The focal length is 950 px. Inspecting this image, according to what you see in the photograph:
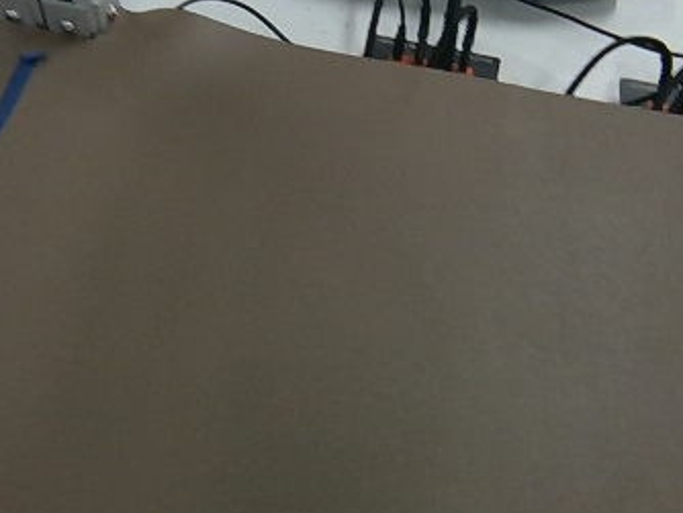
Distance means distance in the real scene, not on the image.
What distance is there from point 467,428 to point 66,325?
0.18 m

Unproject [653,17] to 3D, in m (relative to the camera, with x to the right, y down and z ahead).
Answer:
(0.233, -0.179, 0.702)

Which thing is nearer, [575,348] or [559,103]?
[575,348]

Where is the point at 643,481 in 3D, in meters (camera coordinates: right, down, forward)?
(0.125, 0.093, 0.399)

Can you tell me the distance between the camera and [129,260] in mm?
450

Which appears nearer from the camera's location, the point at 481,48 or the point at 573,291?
the point at 573,291

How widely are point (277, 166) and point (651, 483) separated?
0.23m

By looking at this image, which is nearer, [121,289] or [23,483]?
[23,483]

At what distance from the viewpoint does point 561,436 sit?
0.41 meters

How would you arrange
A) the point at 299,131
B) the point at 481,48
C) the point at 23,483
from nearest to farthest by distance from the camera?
1. the point at 23,483
2. the point at 299,131
3. the point at 481,48

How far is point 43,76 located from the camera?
0.51 m

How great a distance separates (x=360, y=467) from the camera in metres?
0.40

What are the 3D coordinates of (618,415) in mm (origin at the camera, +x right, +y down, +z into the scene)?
(120, 69, 414)

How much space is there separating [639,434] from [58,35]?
1.210ft

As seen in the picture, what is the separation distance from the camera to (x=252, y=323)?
434 millimetres

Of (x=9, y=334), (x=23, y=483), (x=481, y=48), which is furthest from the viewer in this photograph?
(x=481, y=48)

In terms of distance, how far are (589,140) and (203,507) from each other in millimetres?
273

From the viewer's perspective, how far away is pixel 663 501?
0.40 metres

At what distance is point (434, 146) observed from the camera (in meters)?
0.49

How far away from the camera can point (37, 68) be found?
515 millimetres

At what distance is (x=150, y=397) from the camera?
41.2 cm

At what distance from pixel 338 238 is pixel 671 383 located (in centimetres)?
16.6

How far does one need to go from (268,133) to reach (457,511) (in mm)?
216
